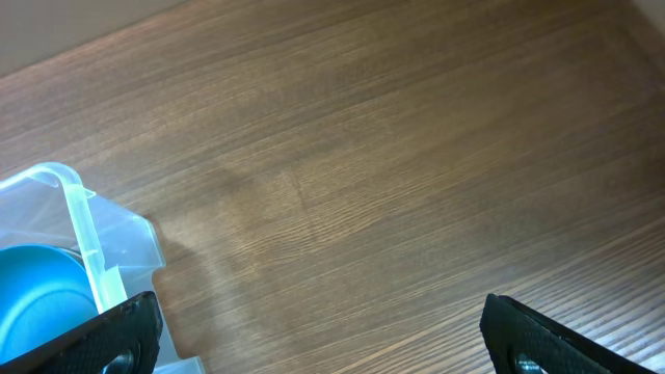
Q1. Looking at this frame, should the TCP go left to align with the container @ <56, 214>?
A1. Yep

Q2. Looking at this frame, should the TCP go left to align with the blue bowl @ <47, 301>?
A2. Yep

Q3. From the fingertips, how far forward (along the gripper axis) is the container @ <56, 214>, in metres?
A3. 0.198

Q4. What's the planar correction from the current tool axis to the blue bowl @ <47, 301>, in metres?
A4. 0.290 to the left; 0.179 down

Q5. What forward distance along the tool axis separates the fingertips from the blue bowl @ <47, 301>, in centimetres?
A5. 18.7

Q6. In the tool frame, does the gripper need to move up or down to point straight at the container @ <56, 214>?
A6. down

